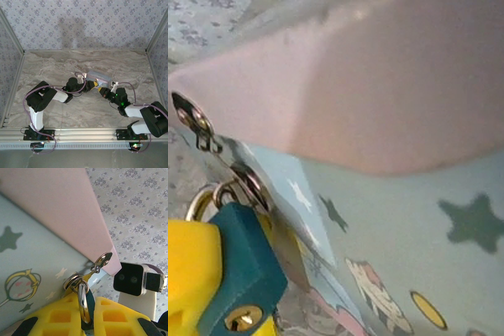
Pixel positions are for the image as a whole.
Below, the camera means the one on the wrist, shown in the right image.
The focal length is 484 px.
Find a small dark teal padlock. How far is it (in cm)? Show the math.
Position in the image: (243, 275)
Edges: (221, 278), (287, 286)
Size in the image = sqrt((287 - 221)**2 + (286 - 278)**2) = 66 px
True size ~ 1.4 cm
Distance from the camera = focal length * true size / size in the image = 484 * 1.4 / 66 = 10.3 cm
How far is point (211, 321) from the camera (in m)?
0.10
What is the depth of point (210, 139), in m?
0.11
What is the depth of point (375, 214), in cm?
6.7
